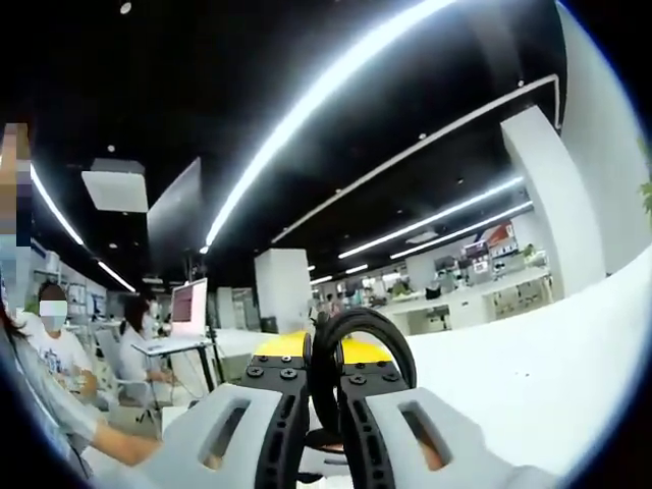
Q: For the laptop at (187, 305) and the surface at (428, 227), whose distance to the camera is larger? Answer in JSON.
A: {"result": "surface at (428, 227)"}
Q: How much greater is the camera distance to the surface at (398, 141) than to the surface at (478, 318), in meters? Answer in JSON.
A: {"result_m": 0.78}
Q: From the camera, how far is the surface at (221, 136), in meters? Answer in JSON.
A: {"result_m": 2.05}
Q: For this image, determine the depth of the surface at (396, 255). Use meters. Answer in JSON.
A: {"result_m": 4.87}
